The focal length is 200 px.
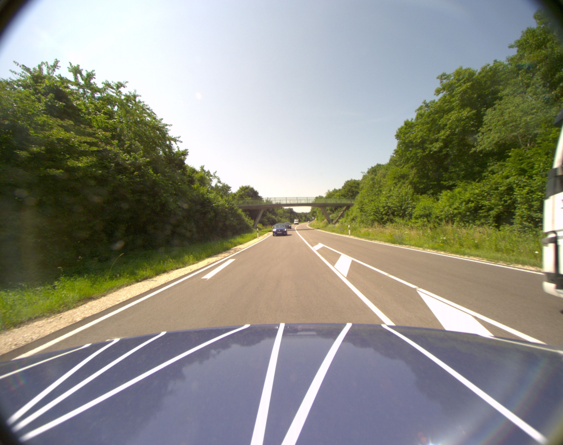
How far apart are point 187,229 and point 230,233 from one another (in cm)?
941

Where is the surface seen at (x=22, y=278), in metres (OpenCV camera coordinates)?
(-7.75, 1.60, 5.88)

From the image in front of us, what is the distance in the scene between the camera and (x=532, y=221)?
32.0 ft

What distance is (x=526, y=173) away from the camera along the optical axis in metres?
10.5

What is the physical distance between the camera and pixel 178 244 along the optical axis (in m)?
14.4

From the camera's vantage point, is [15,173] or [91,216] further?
[91,216]

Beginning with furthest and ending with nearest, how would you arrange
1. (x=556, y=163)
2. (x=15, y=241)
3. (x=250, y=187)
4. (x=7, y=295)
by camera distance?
(x=250, y=187), (x=556, y=163), (x=15, y=241), (x=7, y=295)

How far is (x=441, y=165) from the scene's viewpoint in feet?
107

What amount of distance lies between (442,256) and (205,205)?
18.2m

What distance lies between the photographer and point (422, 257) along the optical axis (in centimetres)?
825

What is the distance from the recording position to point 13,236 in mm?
5847

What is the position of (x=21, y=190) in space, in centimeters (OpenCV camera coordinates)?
(-787, -102, 596)

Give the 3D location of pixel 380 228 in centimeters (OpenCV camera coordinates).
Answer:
(961, 34, 1937)

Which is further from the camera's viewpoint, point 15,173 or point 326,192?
point 326,192

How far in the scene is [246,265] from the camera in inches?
314

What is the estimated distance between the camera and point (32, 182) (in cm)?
615

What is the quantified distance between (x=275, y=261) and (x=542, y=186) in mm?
13296

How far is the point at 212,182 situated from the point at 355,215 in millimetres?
28886

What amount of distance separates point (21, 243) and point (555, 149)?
76.9ft

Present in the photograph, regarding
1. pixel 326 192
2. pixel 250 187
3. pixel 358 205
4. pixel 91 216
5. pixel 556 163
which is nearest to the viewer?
pixel 91 216

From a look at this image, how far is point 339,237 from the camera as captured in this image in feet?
61.9

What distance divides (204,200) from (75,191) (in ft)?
37.8

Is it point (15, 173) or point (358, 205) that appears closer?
point (15, 173)
